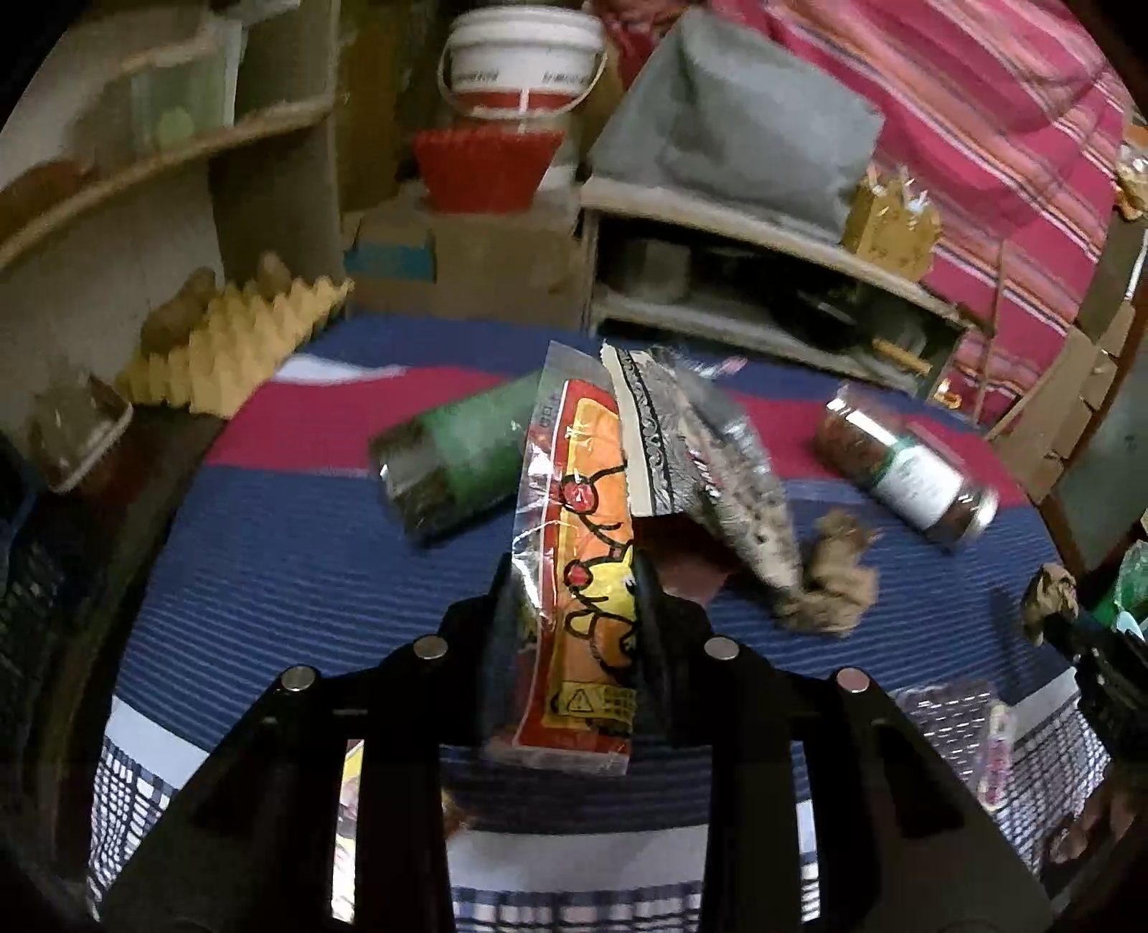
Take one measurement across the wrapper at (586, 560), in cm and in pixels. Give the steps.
Physical size ≈ 3.0 cm
Endpoints: (512, 551), (630, 566)
Apparent size = √((630 - 512)² + (566 - 551)²) = 119 px
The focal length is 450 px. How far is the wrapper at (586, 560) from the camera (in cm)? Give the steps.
Depth = focal length × physical size / apparent size = 450 × 3.0 / 119 = 11.3 cm
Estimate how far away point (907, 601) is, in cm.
20.3
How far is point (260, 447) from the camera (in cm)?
23.7
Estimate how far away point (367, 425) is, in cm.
25.6
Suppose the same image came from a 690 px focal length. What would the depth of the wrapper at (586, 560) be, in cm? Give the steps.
Depth = focal length × physical size / apparent size = 690 × 3.0 / 119 = 17.4 cm
